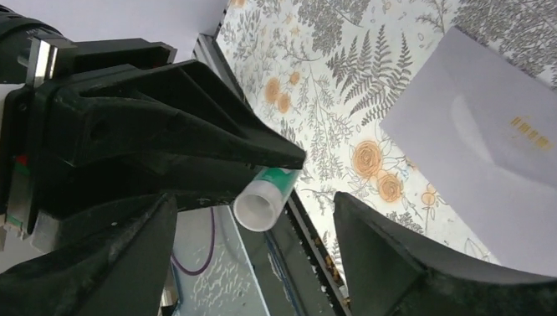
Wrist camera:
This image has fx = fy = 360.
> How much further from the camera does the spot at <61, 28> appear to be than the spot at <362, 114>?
Something like 28.7 centimeters.
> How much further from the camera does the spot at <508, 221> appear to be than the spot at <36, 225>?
Something like 14.9 centimeters.
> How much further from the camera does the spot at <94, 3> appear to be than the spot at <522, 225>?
Something like 41.3 centimeters.
